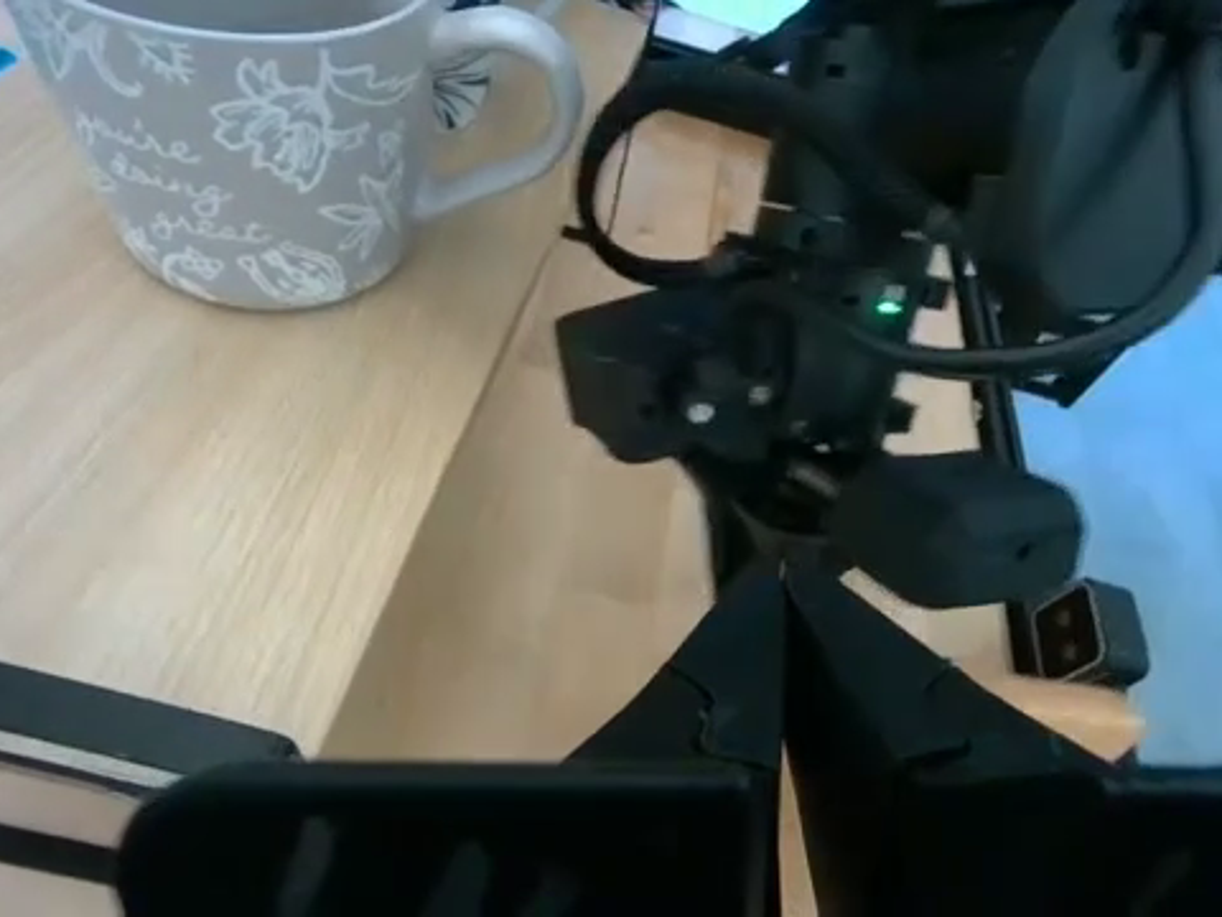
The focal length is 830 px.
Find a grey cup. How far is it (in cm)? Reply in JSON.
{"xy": [245, 103], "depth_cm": 18.7}
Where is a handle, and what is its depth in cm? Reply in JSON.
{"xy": [515, 39], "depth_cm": 21.6}
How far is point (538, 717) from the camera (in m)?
0.345
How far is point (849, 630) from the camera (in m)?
0.085
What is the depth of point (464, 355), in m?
0.257
